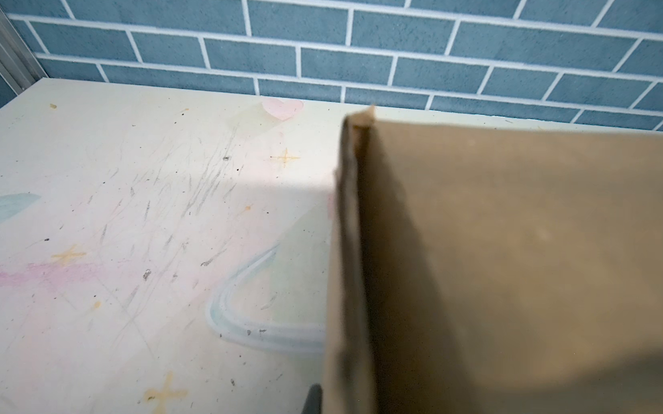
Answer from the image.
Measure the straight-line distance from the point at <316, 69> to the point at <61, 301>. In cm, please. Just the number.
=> 35.9
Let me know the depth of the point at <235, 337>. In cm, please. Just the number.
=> 17.4
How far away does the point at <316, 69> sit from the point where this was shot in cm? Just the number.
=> 39.4
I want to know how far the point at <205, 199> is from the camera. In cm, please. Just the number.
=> 25.4
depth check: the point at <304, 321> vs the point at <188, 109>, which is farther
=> point at <188, 109>
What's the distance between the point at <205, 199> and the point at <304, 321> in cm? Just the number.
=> 14.5
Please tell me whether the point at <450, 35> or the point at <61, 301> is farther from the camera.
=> point at <450, 35>
